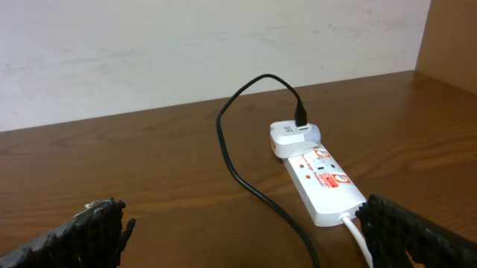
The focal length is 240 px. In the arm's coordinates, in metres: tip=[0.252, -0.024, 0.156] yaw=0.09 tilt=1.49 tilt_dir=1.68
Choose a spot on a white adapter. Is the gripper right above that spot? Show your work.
White adapter: pixel (295, 140)
Going straight down, the gripper lands: below the image
Gap right in the image ~ 0.067 m
Gap up in the image ~ 0.225 m
Image right, in the arm's axes = (cos(yaw), sin(yaw)) = (cos(0.09), sin(0.09)) = (0.996, 0.090)
Image up, in the arm's axes = (-sin(yaw), cos(yaw)) = (-0.090, 0.996)
Move = gap right * image right + gap up * image up = 0.067 * (0.996, 0.090) + 0.225 * (-0.090, 0.996) = (0.046, 0.230) m
Goal = tip + move = (0.252, -0.024) + (0.046, 0.230) = (0.298, 0.206) m
Length of the move = sqrt(0.046**2 + 0.230**2) = 0.235 m
Lined up (within 0.02 m)? 0.235 >= 0.02, so no
